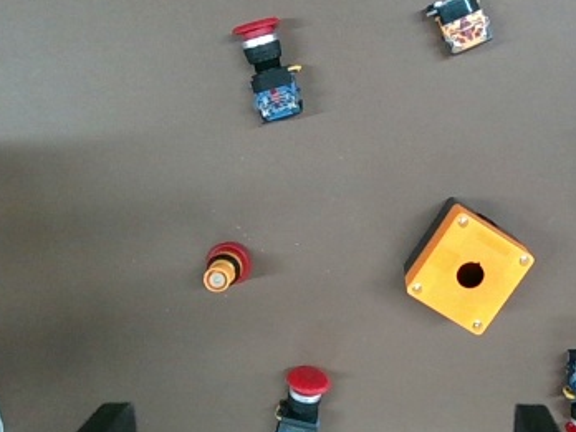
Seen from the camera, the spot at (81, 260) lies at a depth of 588 mm.
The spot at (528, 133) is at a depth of 514 mm.
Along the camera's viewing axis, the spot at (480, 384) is 570 mm out.
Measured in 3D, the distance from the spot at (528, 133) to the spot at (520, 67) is 55 mm.
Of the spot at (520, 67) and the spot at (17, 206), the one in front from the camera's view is the spot at (520, 67).
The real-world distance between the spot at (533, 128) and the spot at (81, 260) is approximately 405 mm.
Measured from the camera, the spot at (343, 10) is 511 mm away.
